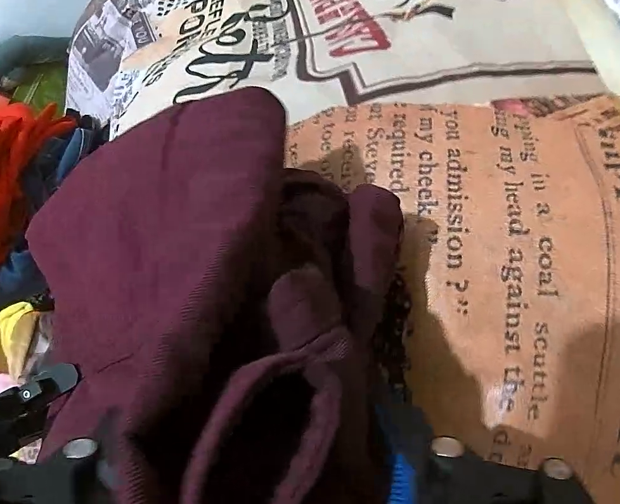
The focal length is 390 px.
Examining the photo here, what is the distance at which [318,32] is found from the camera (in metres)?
0.260

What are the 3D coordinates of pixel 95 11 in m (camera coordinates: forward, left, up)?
(0.514, 0.354, 0.432)

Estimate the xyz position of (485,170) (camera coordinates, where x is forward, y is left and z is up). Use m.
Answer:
(0.131, -0.065, 0.030)

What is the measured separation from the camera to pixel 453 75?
16.4 centimetres

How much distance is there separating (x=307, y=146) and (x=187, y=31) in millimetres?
391

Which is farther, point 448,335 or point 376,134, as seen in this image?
point 376,134

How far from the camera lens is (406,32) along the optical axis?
7.87 inches

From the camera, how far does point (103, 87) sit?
494 millimetres

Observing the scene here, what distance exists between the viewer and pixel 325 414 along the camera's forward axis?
77 mm

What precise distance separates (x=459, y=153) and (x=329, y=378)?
9.9cm

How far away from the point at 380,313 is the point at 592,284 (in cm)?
7.5

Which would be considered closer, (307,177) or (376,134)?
(307,177)

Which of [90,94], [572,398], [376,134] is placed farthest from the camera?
[90,94]

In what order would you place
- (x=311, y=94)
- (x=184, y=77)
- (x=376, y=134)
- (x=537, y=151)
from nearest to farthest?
1. (x=537, y=151)
2. (x=376, y=134)
3. (x=311, y=94)
4. (x=184, y=77)

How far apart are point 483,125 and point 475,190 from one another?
3.2cm

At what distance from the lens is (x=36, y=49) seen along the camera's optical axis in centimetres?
114.4

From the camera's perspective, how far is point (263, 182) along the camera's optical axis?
0.108m

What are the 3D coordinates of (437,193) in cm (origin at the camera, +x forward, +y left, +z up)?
(13.3, -4.5, 2.1)

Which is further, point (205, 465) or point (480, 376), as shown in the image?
point (480, 376)

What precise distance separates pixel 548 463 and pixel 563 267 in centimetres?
6.5

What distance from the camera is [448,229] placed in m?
0.127

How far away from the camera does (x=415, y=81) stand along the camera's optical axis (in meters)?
0.169

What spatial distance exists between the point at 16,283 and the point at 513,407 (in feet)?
1.529
